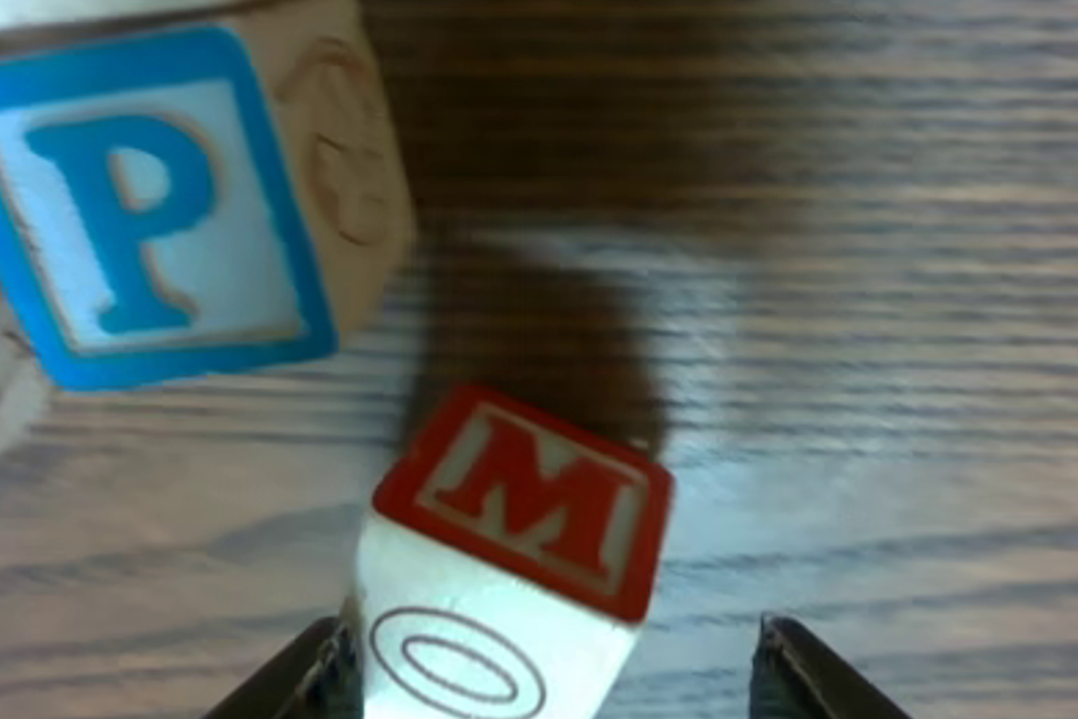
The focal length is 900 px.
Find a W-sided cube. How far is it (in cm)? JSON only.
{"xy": [514, 530], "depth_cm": 9.3}
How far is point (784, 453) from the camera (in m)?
0.12
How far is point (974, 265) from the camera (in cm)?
10.1
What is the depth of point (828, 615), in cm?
12.6
